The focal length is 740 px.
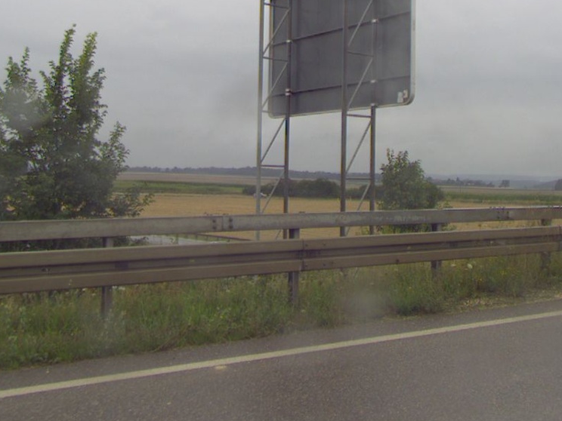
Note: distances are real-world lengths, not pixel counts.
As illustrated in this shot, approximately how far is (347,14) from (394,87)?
1.34m

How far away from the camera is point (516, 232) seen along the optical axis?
928 centimetres

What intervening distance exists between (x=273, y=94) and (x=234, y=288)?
4500mm

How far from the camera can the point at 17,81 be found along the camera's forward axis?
14.2m

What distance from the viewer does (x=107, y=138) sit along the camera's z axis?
1633 centimetres

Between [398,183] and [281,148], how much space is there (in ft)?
26.2

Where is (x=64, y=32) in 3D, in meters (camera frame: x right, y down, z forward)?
(-4.48, -3.54, 14.91)

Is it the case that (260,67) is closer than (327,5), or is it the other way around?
(327,5)

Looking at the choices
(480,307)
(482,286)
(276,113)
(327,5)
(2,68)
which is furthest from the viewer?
(2,68)

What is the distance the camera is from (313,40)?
10350 millimetres

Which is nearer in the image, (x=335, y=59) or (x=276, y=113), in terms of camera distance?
(x=335, y=59)

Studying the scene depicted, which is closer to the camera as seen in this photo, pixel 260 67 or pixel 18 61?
pixel 260 67

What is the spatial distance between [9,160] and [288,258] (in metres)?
8.33

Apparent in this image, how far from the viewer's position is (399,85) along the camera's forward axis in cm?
915

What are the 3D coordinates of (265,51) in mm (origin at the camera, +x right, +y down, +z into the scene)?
(-239, -2218, 10689)

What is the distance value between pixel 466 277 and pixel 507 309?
4.15 ft

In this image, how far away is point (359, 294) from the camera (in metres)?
7.77

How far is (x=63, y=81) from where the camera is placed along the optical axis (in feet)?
49.0

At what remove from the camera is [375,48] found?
9.40 meters

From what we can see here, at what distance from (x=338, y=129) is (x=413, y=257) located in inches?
68.4

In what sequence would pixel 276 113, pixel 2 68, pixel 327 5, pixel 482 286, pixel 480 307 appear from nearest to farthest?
pixel 480 307 < pixel 482 286 < pixel 327 5 < pixel 276 113 < pixel 2 68

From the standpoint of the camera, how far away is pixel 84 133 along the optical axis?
45.0 ft

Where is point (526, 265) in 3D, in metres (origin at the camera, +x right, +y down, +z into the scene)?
(3.04, 0.64, 9.59)
